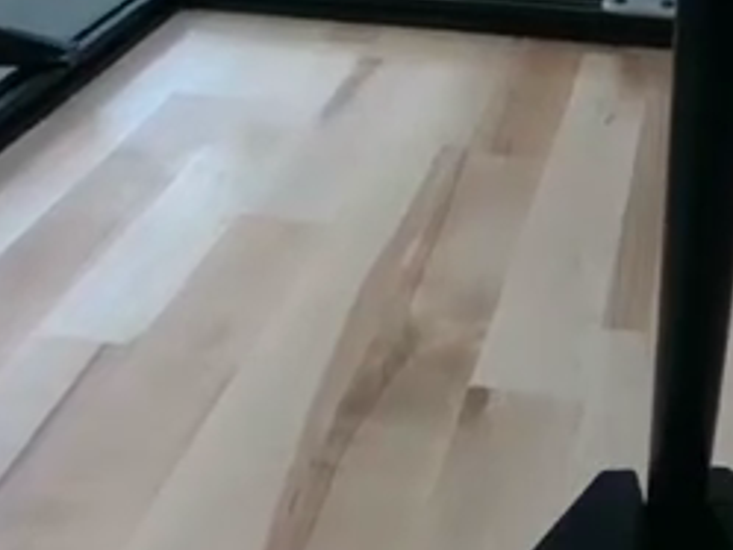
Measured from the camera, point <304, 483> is 12.8 inches away.
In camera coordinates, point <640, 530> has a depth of 3.3 inches.
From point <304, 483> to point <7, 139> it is 11.7 inches.
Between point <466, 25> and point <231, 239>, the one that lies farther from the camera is point <466, 25>.
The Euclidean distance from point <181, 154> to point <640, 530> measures 18.0 inches.
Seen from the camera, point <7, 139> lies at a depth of 21.2 inches.
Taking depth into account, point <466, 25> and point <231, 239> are 10.1 inches apart.
